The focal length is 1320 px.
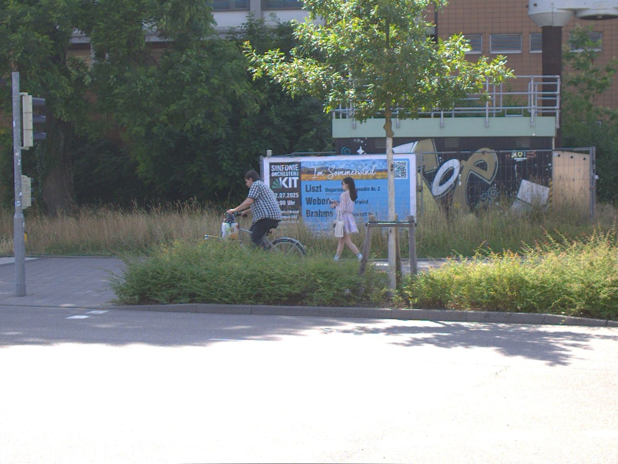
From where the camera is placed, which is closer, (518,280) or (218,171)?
(518,280)

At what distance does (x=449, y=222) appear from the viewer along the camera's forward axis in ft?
85.8

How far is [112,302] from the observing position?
63.5 ft

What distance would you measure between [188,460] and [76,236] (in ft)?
70.7

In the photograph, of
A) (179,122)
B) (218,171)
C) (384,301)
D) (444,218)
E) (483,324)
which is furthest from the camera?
(218,171)

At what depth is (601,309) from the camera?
1657cm

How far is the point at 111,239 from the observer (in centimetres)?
2784

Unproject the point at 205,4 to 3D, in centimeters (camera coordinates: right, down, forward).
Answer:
(-236, -517, 3017)

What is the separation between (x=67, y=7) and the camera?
28.7 meters

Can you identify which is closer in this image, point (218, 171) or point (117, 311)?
point (117, 311)

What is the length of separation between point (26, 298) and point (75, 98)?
10248 millimetres

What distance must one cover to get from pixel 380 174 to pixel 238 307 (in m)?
9.88

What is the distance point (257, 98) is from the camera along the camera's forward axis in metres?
30.9

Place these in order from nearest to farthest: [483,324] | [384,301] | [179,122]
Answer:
[483,324]
[384,301]
[179,122]

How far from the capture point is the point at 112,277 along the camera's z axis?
2287cm

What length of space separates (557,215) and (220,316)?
37.6 ft

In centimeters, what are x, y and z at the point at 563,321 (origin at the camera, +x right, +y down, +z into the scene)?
(316, 110, 1650)

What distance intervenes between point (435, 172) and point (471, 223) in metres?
2.26

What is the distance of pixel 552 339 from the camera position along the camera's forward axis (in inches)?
588

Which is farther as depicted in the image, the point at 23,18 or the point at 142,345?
the point at 23,18

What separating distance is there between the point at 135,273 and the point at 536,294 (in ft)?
28.9

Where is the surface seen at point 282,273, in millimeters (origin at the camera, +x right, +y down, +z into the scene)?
(-371, 568, 18275)

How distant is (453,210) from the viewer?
26.6m
